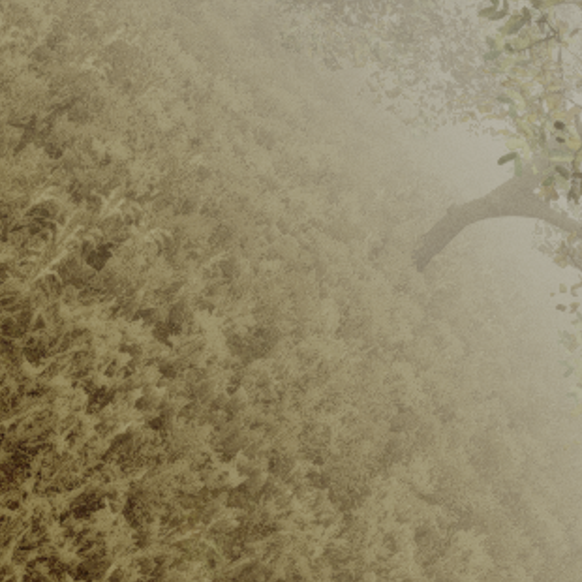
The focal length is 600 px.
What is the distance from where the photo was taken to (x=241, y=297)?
6.57 meters

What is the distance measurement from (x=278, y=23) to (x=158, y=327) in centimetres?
946

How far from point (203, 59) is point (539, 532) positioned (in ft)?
27.6

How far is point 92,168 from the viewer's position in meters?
6.32

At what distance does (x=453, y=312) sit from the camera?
9.96 m

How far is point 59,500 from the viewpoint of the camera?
3.80m

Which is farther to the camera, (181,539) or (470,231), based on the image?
(470,231)

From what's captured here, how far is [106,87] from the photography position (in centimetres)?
708

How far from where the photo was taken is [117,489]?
14.0 ft

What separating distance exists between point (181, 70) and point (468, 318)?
636 cm

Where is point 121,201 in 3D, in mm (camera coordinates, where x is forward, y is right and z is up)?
(5642, -1417, 776)

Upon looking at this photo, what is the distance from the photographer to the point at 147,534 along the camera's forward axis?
14.8 feet

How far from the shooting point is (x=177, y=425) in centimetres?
516

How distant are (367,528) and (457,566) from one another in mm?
1589

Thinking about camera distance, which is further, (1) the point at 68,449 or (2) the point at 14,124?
(2) the point at 14,124

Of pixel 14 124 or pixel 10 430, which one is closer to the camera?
pixel 10 430

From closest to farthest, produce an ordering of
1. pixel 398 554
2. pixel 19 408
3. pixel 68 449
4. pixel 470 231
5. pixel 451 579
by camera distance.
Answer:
1. pixel 68 449
2. pixel 19 408
3. pixel 398 554
4. pixel 451 579
5. pixel 470 231

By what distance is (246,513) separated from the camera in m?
5.04

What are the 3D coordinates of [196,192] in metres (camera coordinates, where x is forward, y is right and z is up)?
(7.36, -1.03, 1.14)

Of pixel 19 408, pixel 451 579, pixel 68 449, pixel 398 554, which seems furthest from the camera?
pixel 451 579

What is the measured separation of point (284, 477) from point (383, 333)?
3.18 m

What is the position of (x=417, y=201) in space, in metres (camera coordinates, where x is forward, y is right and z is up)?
(12.33, 2.72, 1.86)

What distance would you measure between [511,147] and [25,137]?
4.62m
